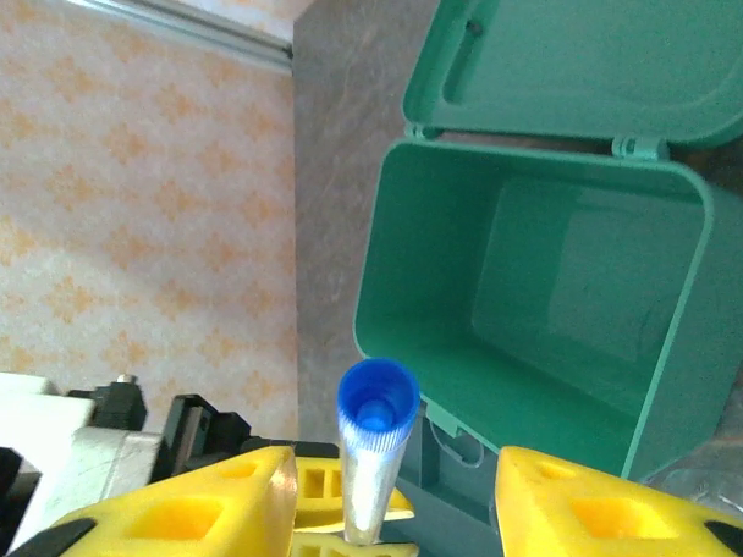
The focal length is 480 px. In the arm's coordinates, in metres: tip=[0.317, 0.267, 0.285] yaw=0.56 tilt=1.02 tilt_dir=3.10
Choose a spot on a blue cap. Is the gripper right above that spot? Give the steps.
Blue cap: at (378, 397)
Spot straight below the gripper: (397, 468)
Gap right in the picture ≈ -0.001 m
Gap up in the picture ≈ 0.014 m
Picture right, in the arm's axes = (cos(yaw), sin(yaw)) = (cos(0.56), sin(0.56)) = (0.847, 0.531)
Picture up, in the arm's axes = (-sin(yaw), cos(yaw)) = (-0.531, 0.847)
Move = gap right * picture right + gap up * picture up = -0.001 * (0.847, 0.531) + 0.014 * (-0.531, 0.847) = (-0.008, 0.011) m
New position = tip + move = (0.317, 0.267) + (-0.008, 0.011) = (0.309, 0.278) m
Distance to move = sqrt((-0.008)^2 + 0.011^2) = 0.014 m
Lined up (within 0.02 m)? 0.014 < 0.02, so yes
